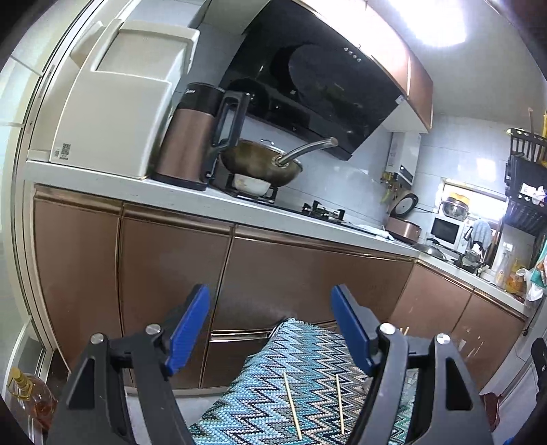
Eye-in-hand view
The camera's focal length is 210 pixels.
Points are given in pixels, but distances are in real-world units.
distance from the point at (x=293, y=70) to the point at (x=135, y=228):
0.774 m.
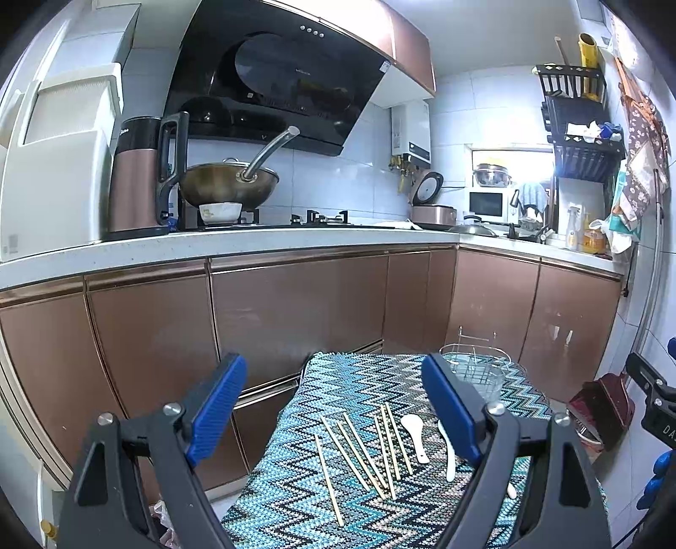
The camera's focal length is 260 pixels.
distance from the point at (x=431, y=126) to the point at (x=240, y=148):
1.559 m.
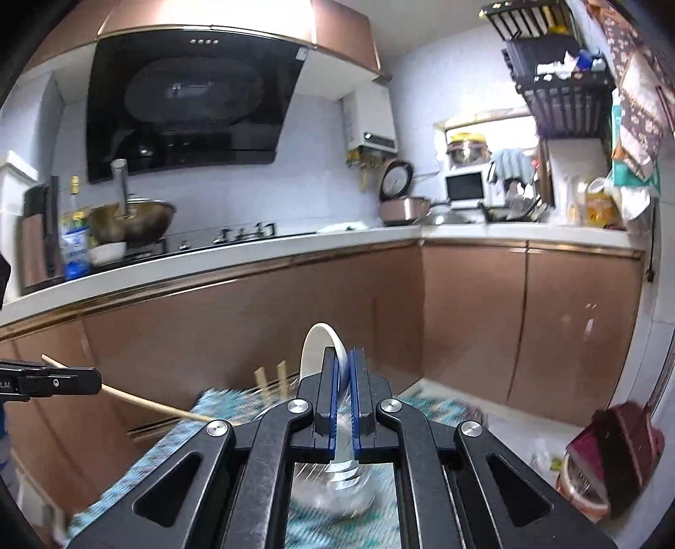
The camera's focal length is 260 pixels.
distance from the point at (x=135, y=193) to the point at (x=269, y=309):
0.837 m.
